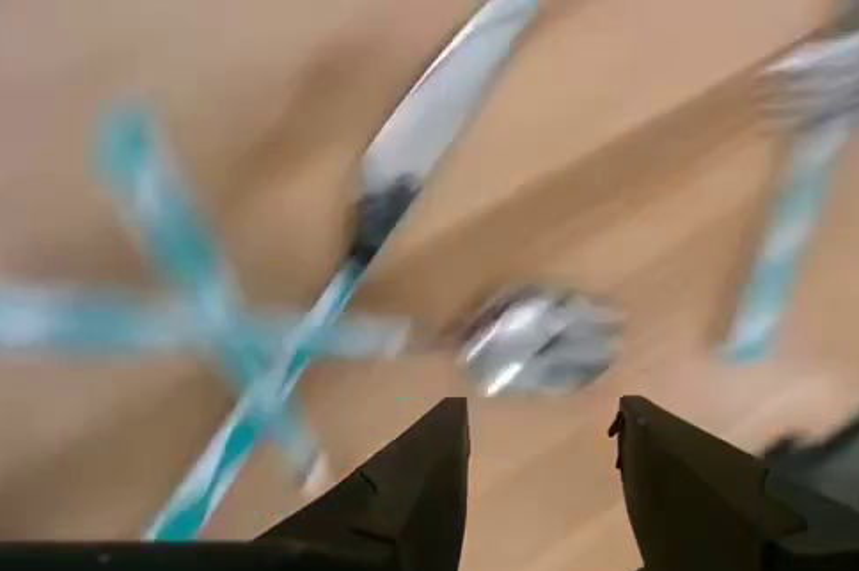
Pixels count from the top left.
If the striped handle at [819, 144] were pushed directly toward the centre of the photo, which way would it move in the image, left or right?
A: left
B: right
A
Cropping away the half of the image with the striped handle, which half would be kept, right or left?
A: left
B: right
A
